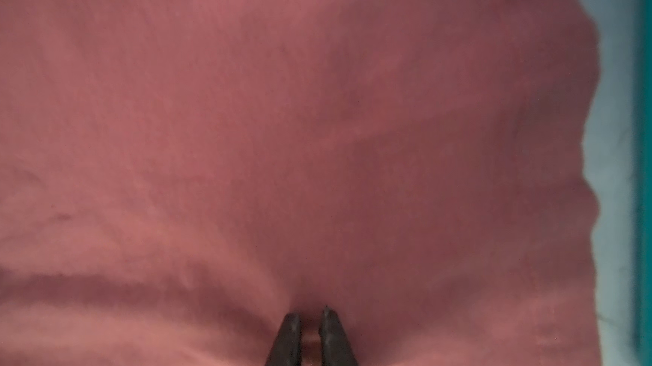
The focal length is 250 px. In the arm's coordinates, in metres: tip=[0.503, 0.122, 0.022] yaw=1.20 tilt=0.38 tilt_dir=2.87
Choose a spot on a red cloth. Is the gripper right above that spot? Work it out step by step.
Red cloth: at (241, 144)
Spot straight below the gripper: (310, 328)
Error right in the image ≈ -0.024 m
Error up in the image ≈ 0.065 m
Image right, in the arm's axes = (cos(yaw), sin(yaw)) = (cos(1.20), sin(1.20)) = (0.362, 0.932)
Image up, in the arm's axes = (-sin(yaw), cos(yaw)) = (-0.932, 0.362)
Move = error right × image right + error up × image up = -0.024 × (0.362, 0.932) + 0.065 × (-0.932, 0.362) = (-0.069, 0.001) m
Goal = tip + move = (0.503, 0.122) + (-0.069, 0.001) = (0.434, 0.123) m
Distance to move = √((-0.069)² + 0.001²) = 0.069 m
Lined up (within 0.02 m)? 0.069 ≥ 0.02, so no
